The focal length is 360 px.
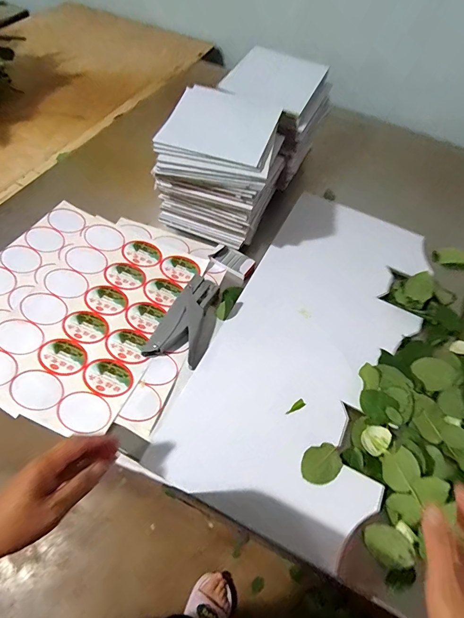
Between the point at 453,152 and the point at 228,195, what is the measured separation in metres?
0.542

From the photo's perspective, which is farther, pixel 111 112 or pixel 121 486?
pixel 121 486

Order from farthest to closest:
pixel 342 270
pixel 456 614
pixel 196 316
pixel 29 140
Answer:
pixel 29 140 > pixel 342 270 > pixel 196 316 > pixel 456 614

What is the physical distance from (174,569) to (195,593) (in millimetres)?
90

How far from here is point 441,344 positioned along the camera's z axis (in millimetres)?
565

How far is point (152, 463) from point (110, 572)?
0.805m

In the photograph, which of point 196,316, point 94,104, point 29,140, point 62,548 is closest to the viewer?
point 196,316

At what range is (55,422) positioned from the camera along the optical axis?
0.450m

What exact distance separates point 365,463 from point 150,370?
0.313 meters

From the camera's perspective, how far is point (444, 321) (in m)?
0.591

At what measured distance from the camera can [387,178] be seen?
2.614 ft

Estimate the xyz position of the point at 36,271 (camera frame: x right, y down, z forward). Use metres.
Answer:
(-0.316, -0.062, 0.578)

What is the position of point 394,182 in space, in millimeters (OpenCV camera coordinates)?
(362, -281, 794)

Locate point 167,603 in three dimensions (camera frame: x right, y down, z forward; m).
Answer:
(-0.174, 0.794, 0.963)

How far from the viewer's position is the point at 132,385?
49.4 cm

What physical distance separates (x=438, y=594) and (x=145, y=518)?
3.130ft

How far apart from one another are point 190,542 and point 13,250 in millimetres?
896

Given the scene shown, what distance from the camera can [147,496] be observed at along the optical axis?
41.86 inches

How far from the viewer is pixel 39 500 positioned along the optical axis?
12.50 inches

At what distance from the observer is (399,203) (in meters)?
0.797

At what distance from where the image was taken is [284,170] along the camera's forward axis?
663 mm

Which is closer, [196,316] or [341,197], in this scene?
[196,316]
